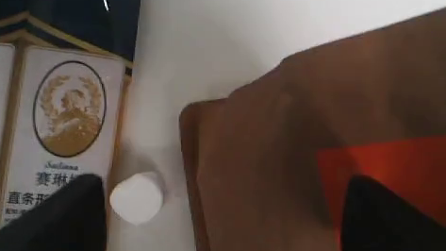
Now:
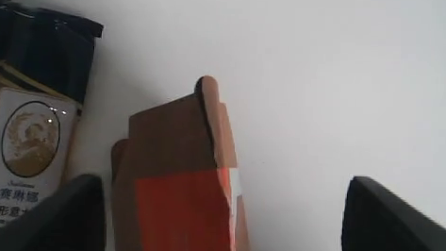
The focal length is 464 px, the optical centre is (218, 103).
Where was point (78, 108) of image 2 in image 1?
[127, 66]
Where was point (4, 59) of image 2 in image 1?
[28, 11]
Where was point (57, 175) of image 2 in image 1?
[105, 152]
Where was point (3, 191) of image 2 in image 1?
[40, 175]
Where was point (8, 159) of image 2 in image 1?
[43, 136]
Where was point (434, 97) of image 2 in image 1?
out of view
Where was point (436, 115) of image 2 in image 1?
out of view
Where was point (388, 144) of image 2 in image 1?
out of view
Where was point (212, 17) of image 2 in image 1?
out of view
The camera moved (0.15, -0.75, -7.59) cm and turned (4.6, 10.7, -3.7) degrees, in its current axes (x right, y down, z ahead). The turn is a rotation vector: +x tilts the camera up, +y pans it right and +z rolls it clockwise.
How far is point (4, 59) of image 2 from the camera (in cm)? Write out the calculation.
In image 1: (28, 11)
Lens distortion: small
Corrected for the turn = (28, 11) rotated by (-4.6, -10.7, 3.7) degrees = (-73, 26)
Parallax in x = -73 - 4 = -77 px
Pixels from centre = -73 - 218 = -291 px
Depth = (focal length * move right - pixels from centre * move ahead) / parallax = (464 * 0.15 - (-291) * (-7.59)) / (-77) = (69.6 - 2208.69) / (-77) = -2139.09 / (-77) = 27.8 cm
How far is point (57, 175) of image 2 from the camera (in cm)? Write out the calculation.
In image 1: (105, 152)
Lens distortion: small
Corrected for the turn = (105, 152) rotated by (-4.6, -10.7, 3.7) degrees = (1, 184)
Parallax in x = 1 - 57 = -56 px
Pixels from centre = 1 - 218 = -217 px
Depth = (focal length * move right - pixels from centre * move ahead) / parallax = (464 * 0.15 - (-217) * (-7.59)) / (-56) = (69.6 - 1647.03) / (-56) = -1577.43 / (-56) = 28.2 cm
